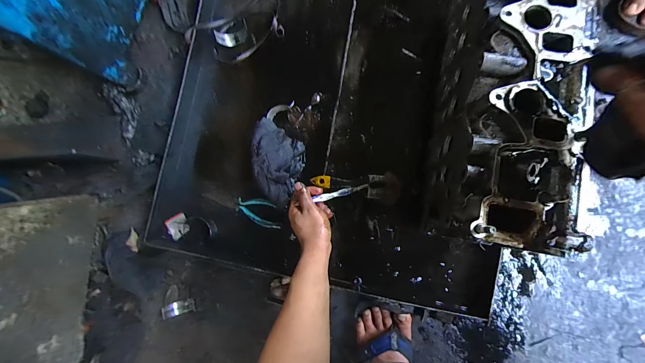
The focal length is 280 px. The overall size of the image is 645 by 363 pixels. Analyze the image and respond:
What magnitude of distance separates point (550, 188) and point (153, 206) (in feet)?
2.14

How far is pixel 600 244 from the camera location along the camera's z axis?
0.54 meters

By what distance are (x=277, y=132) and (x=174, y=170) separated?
0.24 meters

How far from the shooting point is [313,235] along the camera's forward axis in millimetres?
459

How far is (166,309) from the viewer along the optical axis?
23.14 inches

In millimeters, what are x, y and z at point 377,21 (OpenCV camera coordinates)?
(118, -343, 601)

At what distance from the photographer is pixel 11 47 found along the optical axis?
2.242 feet

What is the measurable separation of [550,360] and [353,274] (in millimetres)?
402

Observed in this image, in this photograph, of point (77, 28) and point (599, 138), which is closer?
point (599, 138)

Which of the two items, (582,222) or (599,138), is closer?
(599,138)

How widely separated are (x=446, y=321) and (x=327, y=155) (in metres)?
0.41

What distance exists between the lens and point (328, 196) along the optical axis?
512mm

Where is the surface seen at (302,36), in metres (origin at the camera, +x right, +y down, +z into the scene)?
(-0.044, -0.321, 0.618)

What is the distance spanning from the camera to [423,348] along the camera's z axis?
55.4 cm

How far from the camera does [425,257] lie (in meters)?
0.56

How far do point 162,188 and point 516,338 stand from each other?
30.36 inches

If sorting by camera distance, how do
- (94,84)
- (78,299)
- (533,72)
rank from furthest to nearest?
1. (94,84)
2. (78,299)
3. (533,72)

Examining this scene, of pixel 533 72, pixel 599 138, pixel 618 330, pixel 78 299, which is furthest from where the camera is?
pixel 78 299

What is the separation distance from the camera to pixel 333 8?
0.61m

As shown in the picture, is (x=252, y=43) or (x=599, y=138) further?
(x=252, y=43)

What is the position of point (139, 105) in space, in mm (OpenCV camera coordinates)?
(-435, -180, 665)

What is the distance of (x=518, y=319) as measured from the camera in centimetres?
54.2

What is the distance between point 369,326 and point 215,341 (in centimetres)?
32.5
